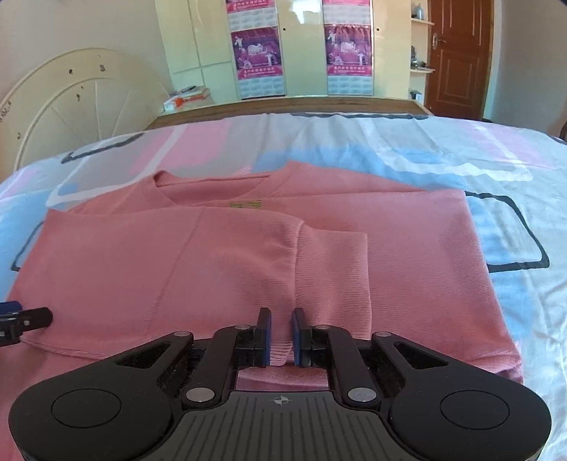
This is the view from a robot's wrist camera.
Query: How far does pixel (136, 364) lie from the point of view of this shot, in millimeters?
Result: 66 mm
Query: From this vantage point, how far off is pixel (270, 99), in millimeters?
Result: 1797 mm
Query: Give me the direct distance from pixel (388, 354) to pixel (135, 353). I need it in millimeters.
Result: 76 mm
